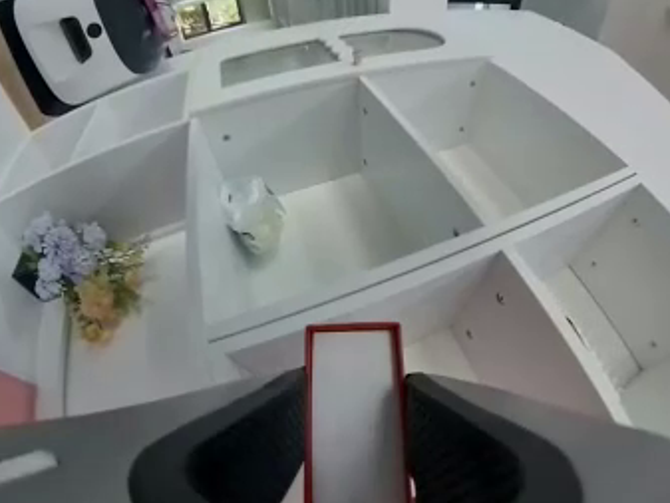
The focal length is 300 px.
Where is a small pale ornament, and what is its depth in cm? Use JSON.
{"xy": [253, 215], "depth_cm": 48.7}
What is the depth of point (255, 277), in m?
0.54
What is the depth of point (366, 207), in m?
0.65
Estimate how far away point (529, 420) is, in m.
0.06
